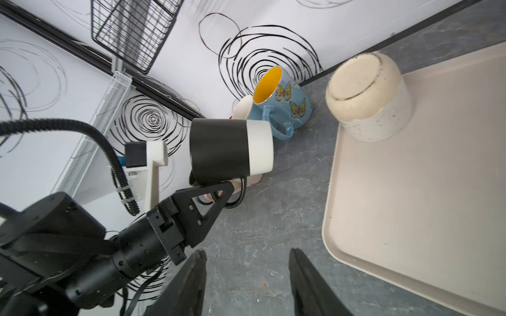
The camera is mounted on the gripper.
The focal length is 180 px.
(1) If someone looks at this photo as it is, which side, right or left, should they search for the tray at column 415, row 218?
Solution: Right
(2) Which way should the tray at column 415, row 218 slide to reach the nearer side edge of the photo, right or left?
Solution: Right
